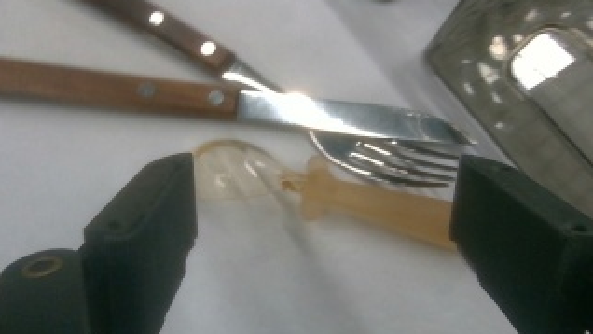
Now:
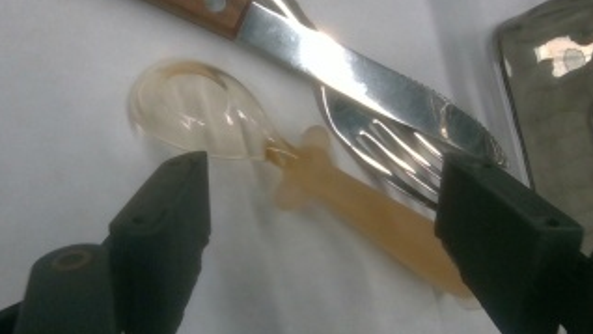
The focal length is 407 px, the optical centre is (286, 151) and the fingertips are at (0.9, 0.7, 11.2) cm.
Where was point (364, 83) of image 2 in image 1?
[339, 118]
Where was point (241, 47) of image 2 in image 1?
[242, 123]
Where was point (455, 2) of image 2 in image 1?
[386, 45]
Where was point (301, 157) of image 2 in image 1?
[309, 179]
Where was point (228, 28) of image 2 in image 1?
[230, 112]
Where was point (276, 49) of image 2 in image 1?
[268, 116]
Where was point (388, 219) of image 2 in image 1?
[392, 203]
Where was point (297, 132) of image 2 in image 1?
[301, 164]
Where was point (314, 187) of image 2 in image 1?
[326, 197]
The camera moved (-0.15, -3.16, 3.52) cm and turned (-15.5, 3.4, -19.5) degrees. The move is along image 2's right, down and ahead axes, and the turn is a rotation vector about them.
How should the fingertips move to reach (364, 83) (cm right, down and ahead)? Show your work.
In image 1: (339, 118)
Lens distortion: small
Corrected for the turn = (339, 118) rotated by (15.5, -3.4, 19.5) degrees = (345, 22)
Disparity in y = 22 − 83 = -61 px
Pixels from centre = 22 − 151 = -129 px
Depth = (focal length × move down − pixels from centre × move ahead) ÷ disparity = (407 × (-3.16) − (-129) × 3.52) ÷ (-61) = (-1286.12 − (-454.08)) ÷ (-61) = -832.04 ÷ (-61) = 13.6 cm
Right of the camera = (x − centre x) × depth ÷ focal length = (364 − 286) × 13.6 ÷ 407 = 2.6 cm
Down from the camera = (y − centre y) × depth ÷ focal length = (83 − 151) × 13.6 ÷ 407 = -2.3 cm
Offset = (right, down, depth) − fingertips = (2.6, -2.3, 13.6) − (0.9, 0.7, 11.2) = (1.7, -3.0, 2.4) cm
Is that point where the fingertips would close? no
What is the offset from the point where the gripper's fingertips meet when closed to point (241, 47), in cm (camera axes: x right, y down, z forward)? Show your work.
In image 1: (242, 123)
Lens distortion: small
Corrected for the turn = (242, 123) rotated by (15.5, -3.4, 19.5) degrees = (246, -10)
Disparity in y = -10 − 47 = -57 px
Pixels from centre = -10 − 151 = -161 px
Depth = (focal length × move down − pixels from centre × move ahead) ÷ disparity = (407 × (-3.16) − (-161) × 3.52) ÷ (-57) = (-1286.12 − (-566.72)) ÷ (-57) = -719.4 ÷ (-57) = 12.6 cm
Right of the camera = (x − centre x) × depth ÷ focal length = (241 − 286) × 12.6 ÷ 407 = -1.4 cm
Down from the camera = (y − centre y) × depth ÷ focal length = (47 − 151) × 12.6 ÷ 407 = -3.2 cm
Offset = (right, down, depth) − fingertips = (-1.4, -3.2, 12.6) − (0.9, 0.7, 11.2) = (-2.3, -3.9, 1.4) cm
Is that point where the fingertips would close? no
